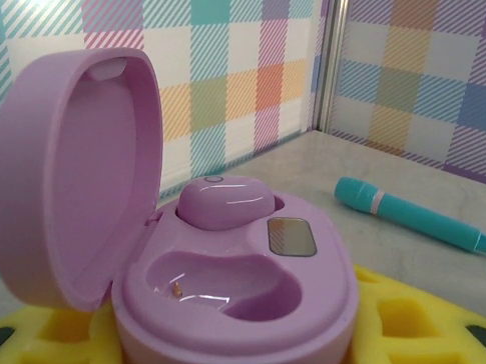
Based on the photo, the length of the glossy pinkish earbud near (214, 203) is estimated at 2 cm.
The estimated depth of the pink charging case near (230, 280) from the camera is 7 cm.
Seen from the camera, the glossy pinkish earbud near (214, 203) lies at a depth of 8 cm.
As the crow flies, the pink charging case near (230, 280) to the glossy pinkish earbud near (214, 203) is 2 cm.
